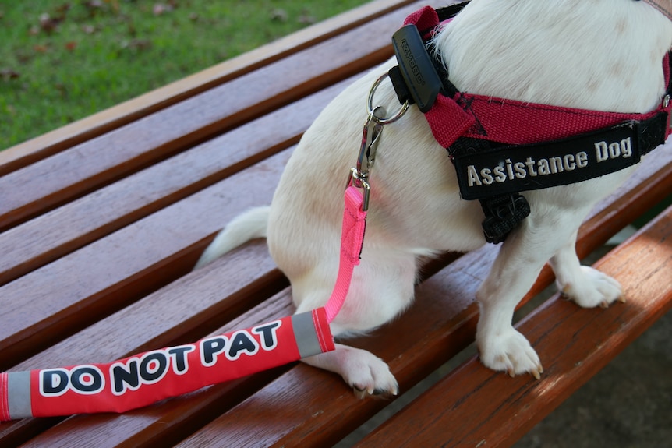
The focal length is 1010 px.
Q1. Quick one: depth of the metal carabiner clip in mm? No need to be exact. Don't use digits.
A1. six hundred seventy-one millimetres

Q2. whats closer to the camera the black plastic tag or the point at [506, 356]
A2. the black plastic tag

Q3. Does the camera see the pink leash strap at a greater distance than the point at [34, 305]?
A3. no

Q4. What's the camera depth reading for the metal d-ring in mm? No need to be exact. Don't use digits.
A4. six hundred seventy-four millimetres

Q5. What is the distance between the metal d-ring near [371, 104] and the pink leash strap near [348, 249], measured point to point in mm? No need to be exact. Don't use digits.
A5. ninety-nine millimetres

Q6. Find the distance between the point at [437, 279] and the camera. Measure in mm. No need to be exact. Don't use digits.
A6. eight hundred twenty-eight millimetres

